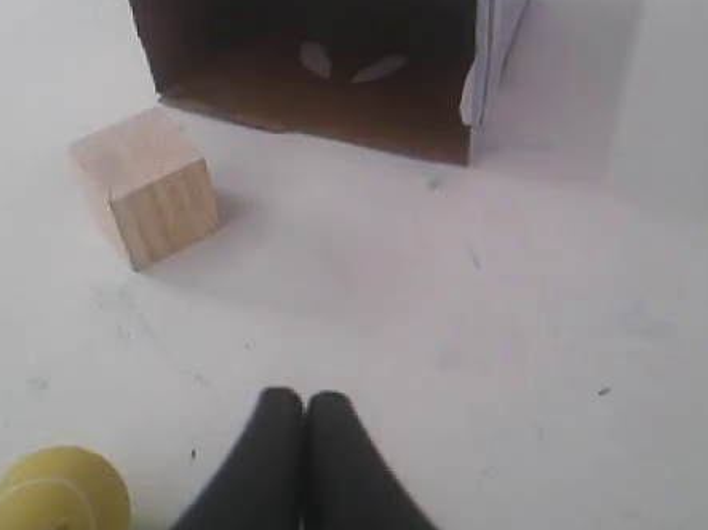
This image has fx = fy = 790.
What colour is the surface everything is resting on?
White, with some dark marks.
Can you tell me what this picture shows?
A dark gripper points over a scuffed white surface with a wooden block, part of a yellow ball and an open cardboard box on it.
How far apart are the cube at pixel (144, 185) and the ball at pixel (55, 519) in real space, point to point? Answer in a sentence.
The cube at pixel (144, 185) and the ball at pixel (55, 519) are 18.3 cm apart.
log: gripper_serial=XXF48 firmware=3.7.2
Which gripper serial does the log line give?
XXF48
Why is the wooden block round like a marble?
It isn't round; it's a cube.
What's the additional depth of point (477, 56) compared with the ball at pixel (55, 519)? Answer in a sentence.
Measured from the camera, point (477, 56) sits behind the ball at pixel (55, 519) by 14.6 cm.
